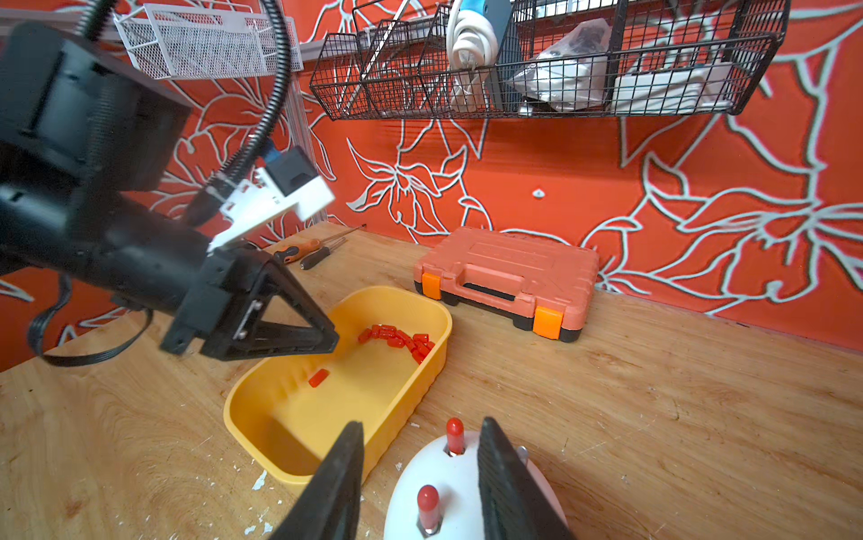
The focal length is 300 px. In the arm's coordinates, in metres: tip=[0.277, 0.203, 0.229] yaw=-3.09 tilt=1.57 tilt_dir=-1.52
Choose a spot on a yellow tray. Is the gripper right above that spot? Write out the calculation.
Yellow tray: at (286, 419)
Spot straight below the gripper: below the picture
Gap right in the picture ≈ -0.173 m
Gap up in the picture ≈ 0.175 m
Picture right, in the arm's axes = (cos(yaw), sin(yaw)) = (cos(-3.09), sin(-3.09)) = (-0.999, -0.052)
Picture up, in the arm's axes = (-sin(yaw), cos(yaw)) = (0.052, -0.999)
Move = gap right * picture right + gap up * picture up = -0.173 * (-0.999, -0.052) + 0.175 * (0.052, -0.999) = (0.182, -0.166) m
New position = tip + move = (0.277, 0.203) + (0.182, -0.166) = (0.459, 0.037) m
Length of the move = sqrt(0.182^2 + (-0.166)^2) = 0.246 m
Lined up (within 0.02 m)? 0.246 >= 0.02, so no
